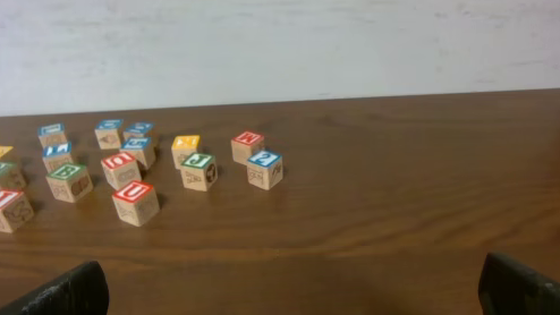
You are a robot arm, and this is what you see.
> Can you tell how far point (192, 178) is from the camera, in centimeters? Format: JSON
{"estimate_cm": 41}
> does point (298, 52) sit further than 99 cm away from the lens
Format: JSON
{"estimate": false}
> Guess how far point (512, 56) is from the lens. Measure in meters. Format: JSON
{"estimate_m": 0.59}
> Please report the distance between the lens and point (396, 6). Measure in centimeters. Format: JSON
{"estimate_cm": 55}
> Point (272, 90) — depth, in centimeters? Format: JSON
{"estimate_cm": 61}
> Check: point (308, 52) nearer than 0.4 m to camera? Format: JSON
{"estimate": false}
